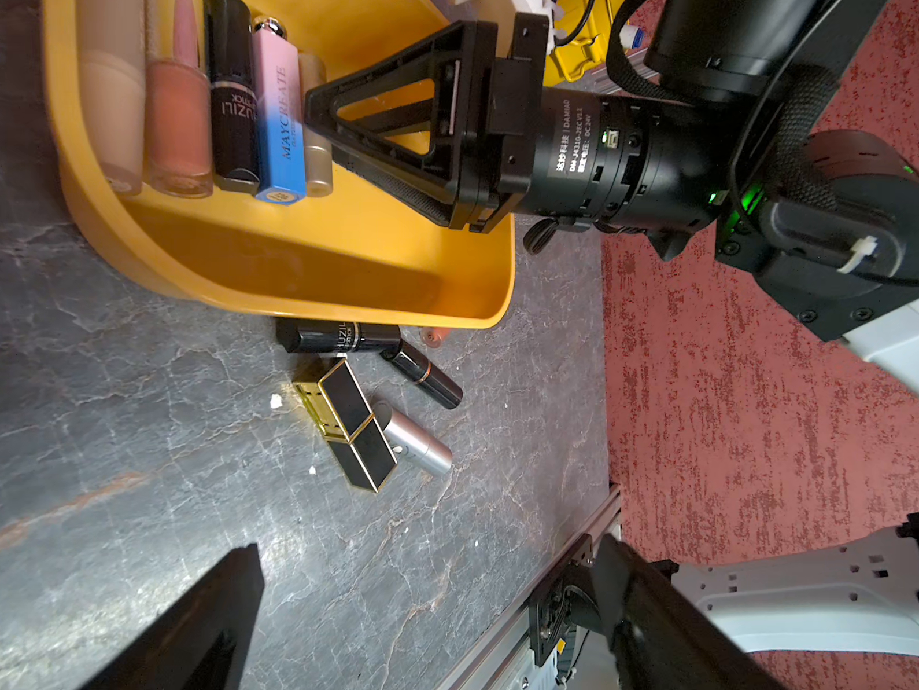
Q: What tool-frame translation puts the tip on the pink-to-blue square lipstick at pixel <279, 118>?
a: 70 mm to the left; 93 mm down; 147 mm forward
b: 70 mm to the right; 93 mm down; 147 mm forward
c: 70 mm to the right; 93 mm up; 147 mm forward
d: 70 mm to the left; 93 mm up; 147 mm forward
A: d
